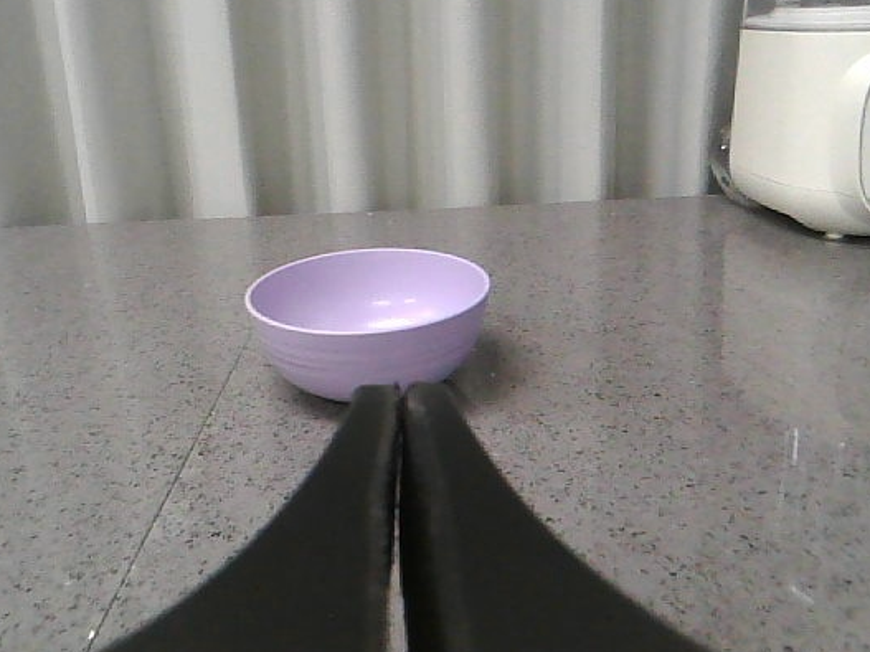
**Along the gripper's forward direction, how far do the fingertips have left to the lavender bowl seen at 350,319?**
Approximately 13 in.

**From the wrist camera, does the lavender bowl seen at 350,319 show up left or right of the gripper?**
I'd say left.

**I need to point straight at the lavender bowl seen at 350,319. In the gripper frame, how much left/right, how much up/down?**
Move 1 in left and 6 in down.

